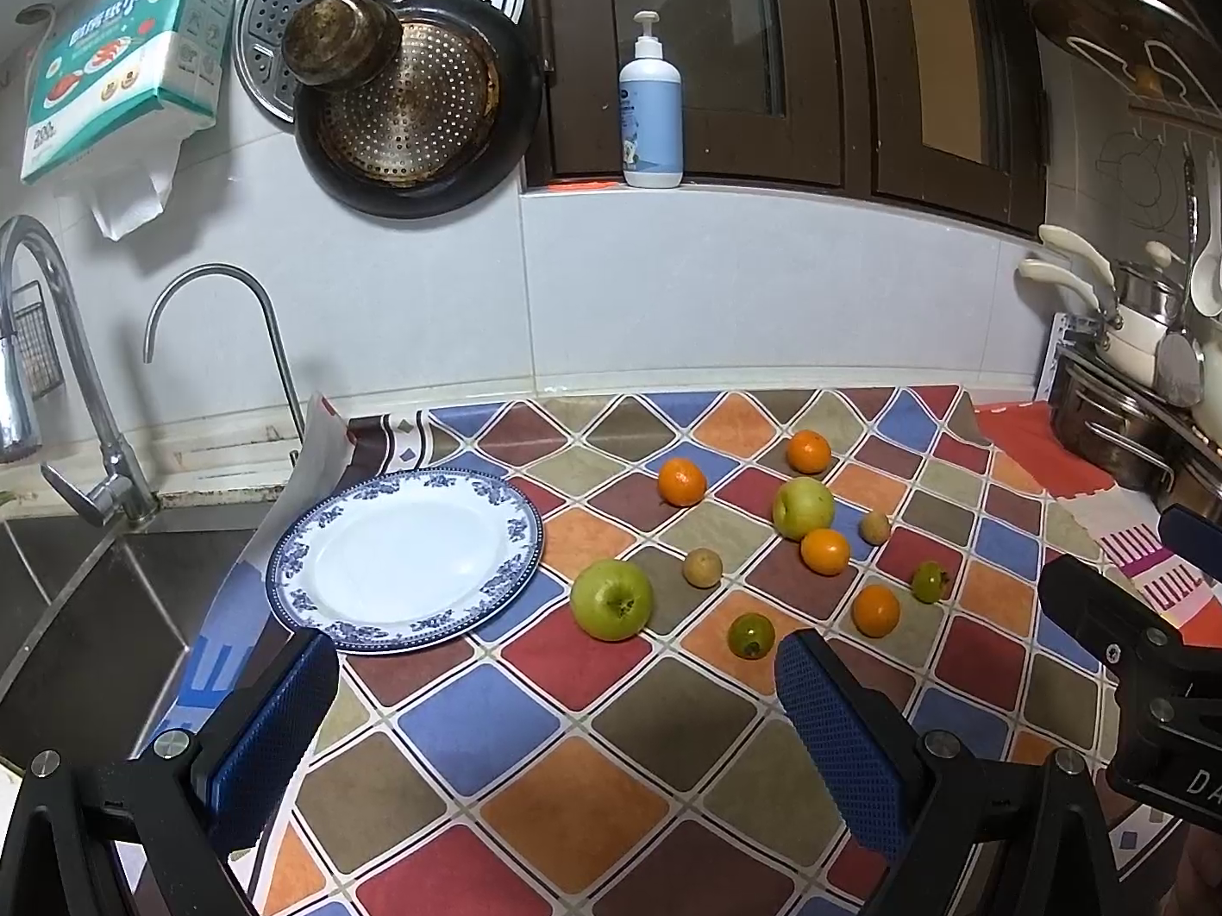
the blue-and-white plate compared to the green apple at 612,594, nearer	the green apple
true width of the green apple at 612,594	50 mm
